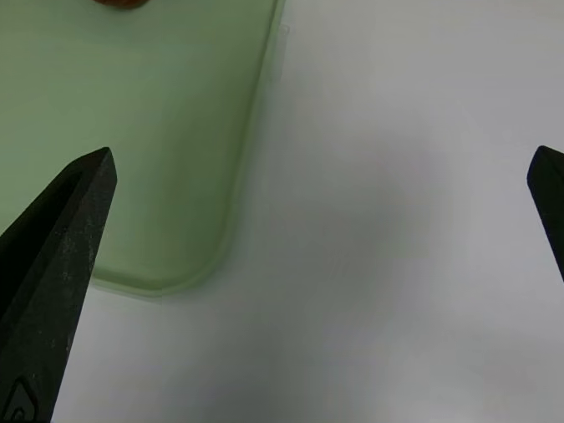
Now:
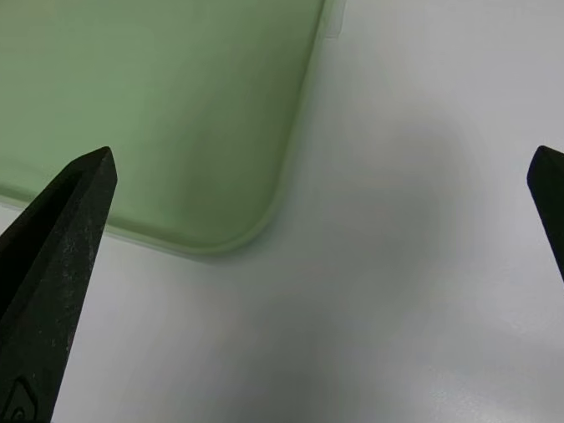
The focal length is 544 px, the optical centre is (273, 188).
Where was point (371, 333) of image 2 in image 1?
[321, 360]
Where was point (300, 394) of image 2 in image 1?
out of view
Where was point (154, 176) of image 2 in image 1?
[111, 221]
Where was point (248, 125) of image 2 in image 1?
[199, 169]
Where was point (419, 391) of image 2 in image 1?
[368, 412]
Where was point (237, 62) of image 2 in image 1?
[187, 109]
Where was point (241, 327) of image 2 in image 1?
[199, 361]
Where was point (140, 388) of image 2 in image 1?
out of view
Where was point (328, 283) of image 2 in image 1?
[280, 315]
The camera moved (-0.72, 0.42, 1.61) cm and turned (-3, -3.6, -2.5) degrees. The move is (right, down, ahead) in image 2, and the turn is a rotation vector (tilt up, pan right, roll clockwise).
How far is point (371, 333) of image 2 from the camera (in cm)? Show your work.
In image 1: (321, 360)
Lens distortion: small
Corrected for the turn = (321, 360) rotated by (3, 3.6, 2.5) degrees = (348, 333)
Shift in x = 348 - 371 = -23 px
Pixels from centre = 348 - 273 = 75 px
Depth = (focal length × move right - pixels from centre × move ahead) / shift = (544 × (-0.72) - 75 × 1.61) / (-23) = (-391.68 - 120.75) / (-23) = -512.43 / (-23) = 22.3 cm
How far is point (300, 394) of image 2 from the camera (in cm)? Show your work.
In image 1: out of view, so can't triangulate
Estimated depth ≈ 22.1 cm
